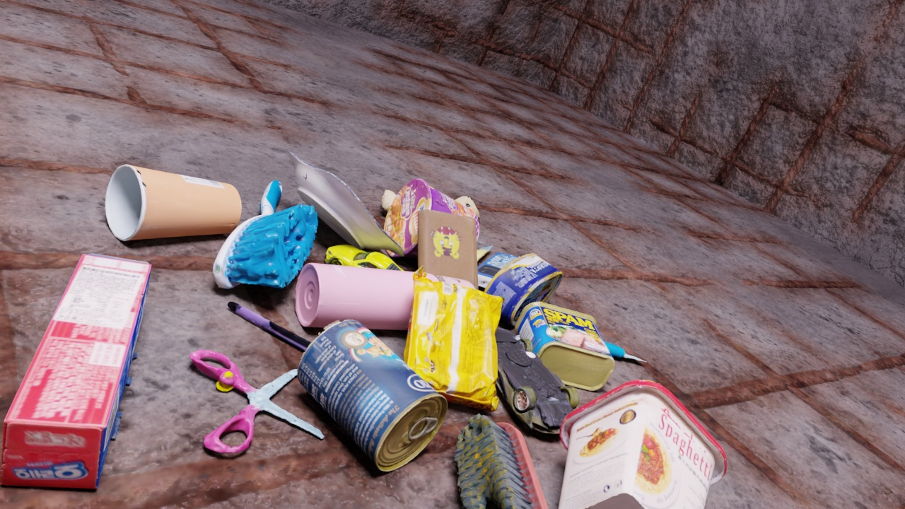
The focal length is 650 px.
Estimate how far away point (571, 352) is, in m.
0.740
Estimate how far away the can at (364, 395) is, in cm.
54.2
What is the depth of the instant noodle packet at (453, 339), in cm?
64.9
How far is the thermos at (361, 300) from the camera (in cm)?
69.5
